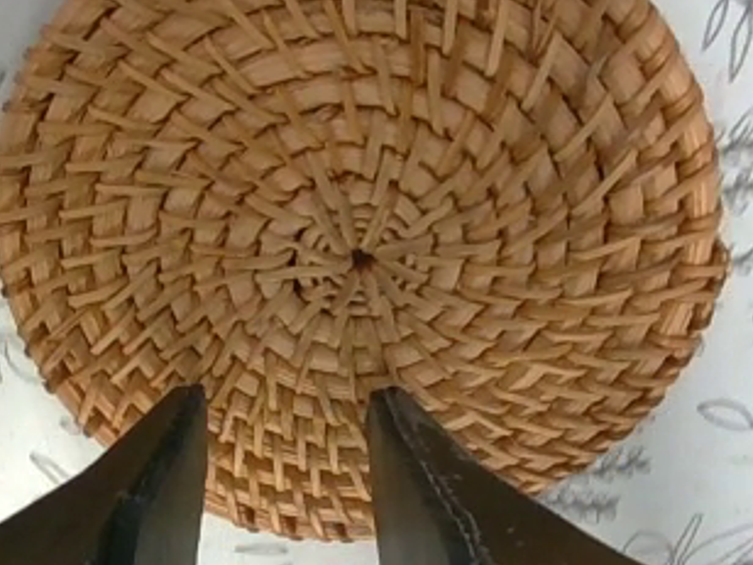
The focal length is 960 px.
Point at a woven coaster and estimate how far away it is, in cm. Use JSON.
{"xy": [350, 133], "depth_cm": 13.1}
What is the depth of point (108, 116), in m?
0.131
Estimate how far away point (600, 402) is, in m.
0.144
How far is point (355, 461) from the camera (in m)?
0.156
